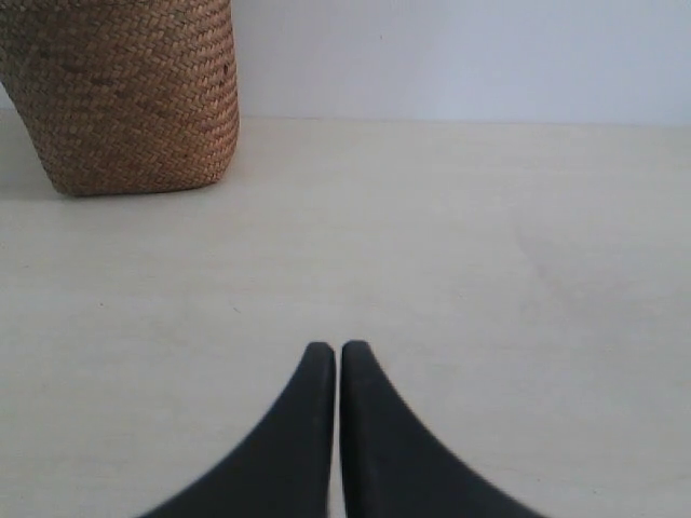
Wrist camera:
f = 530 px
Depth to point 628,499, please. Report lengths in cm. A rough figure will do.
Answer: 27 centimeters or so.
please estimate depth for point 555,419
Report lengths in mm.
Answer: The camera is 311 millimeters from point 555,419.
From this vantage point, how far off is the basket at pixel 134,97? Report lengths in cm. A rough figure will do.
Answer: Close to 45 centimeters.
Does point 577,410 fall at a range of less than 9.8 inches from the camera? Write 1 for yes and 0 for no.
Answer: 0
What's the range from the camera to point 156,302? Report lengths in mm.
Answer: Its depth is about 395 millimeters.
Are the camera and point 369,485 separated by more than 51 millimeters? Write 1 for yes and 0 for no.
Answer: 1
